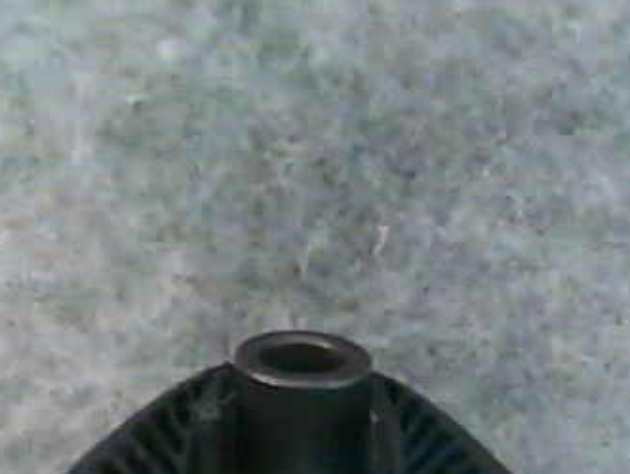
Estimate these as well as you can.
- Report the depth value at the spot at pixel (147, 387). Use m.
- The depth is 0.139 meters.
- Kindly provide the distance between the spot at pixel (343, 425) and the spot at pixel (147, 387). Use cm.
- approx 3.9 centimeters
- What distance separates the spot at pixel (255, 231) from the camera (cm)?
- Roughly 13.8 centimeters from the viewpoint.
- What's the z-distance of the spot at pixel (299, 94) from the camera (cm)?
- It's 13.8 centimeters away.
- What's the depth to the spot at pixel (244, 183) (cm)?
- 13.8 centimeters.
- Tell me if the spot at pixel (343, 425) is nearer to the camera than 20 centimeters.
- yes
